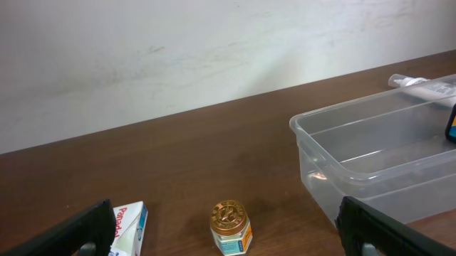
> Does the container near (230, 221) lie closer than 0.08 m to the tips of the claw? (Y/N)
N.
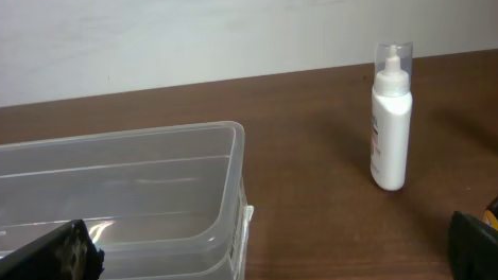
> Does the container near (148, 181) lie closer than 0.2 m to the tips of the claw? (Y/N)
N.
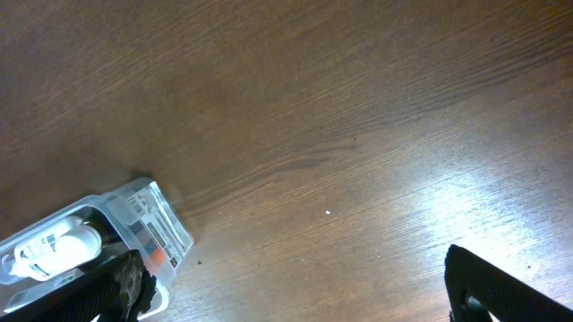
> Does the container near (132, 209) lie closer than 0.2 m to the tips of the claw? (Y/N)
N.
